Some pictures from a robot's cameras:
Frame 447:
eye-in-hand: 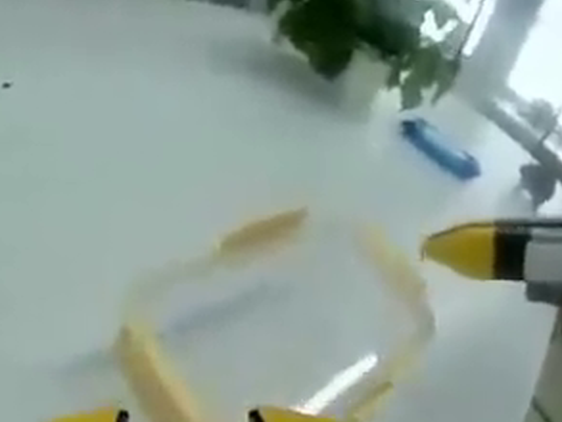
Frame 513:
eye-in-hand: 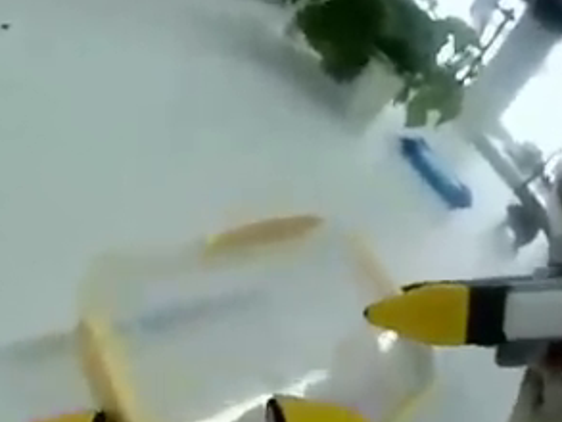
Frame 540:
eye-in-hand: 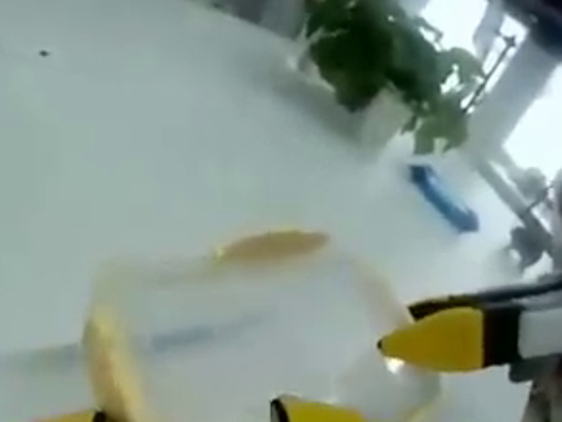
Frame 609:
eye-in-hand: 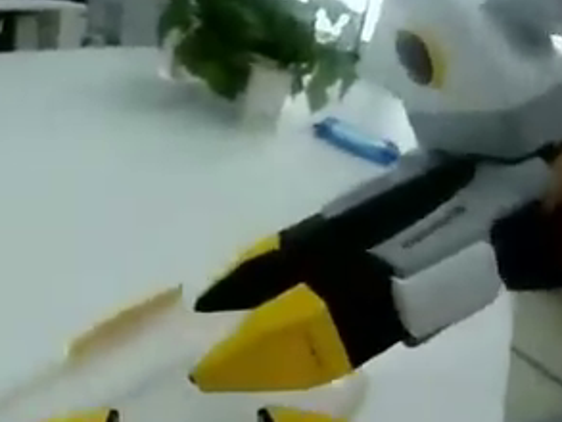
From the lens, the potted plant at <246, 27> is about 24.2 in away.
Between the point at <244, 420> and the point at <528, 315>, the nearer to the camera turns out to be the point at <244, 420>.
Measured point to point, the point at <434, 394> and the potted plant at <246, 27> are 22.7 in apart.
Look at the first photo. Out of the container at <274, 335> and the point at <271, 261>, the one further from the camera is the point at <271, 261>.
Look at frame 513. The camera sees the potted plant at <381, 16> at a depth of 23.2 in.
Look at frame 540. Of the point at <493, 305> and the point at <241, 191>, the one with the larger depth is the point at <241, 191>.
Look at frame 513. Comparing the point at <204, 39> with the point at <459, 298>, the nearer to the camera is the point at <459, 298>.
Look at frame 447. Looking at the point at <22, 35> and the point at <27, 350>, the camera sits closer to the point at <27, 350>.
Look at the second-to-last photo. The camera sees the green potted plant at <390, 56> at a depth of 25.4 in.
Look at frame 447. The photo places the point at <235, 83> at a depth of 24.0 in.
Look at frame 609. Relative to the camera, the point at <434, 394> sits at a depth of 11.4 in.
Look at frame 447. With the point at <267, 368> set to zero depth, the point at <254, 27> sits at 31.6 in.
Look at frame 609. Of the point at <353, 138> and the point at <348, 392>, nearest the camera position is the point at <348, 392>.
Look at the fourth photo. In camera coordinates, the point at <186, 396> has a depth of 8.9 in.
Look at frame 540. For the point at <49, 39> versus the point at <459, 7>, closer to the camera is the point at <49, 39>.
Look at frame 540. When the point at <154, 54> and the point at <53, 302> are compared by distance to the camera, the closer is the point at <53, 302>.
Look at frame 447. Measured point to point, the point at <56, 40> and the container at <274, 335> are 20.9 in apart.
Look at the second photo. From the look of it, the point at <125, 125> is 12.3 in from the camera.
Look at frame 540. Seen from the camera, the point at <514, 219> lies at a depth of 58.9 in.
